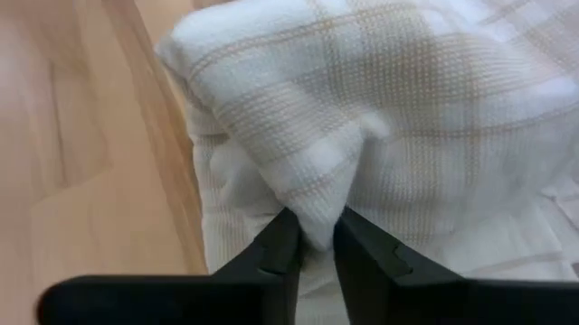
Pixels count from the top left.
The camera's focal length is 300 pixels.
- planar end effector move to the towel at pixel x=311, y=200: left: 0.1 in, up: 0.5 in
